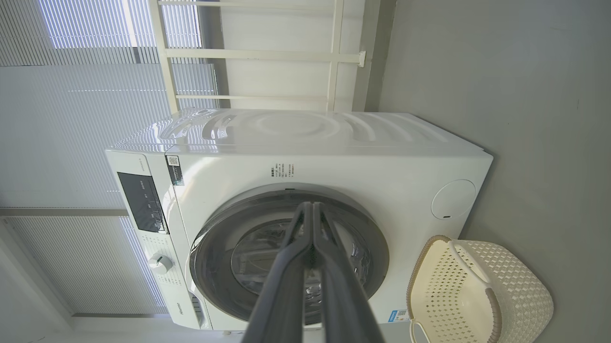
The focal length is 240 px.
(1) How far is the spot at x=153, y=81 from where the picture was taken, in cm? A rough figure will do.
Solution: About 108 cm from the camera.
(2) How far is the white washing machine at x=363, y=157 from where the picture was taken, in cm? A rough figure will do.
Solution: About 44 cm from the camera.
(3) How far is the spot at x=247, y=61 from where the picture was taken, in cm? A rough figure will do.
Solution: About 113 cm from the camera.
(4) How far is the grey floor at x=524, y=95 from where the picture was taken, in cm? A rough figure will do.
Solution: About 43 cm from the camera.
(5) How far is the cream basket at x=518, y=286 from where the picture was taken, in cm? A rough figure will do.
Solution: About 34 cm from the camera.
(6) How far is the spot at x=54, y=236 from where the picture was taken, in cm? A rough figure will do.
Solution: About 143 cm from the camera.
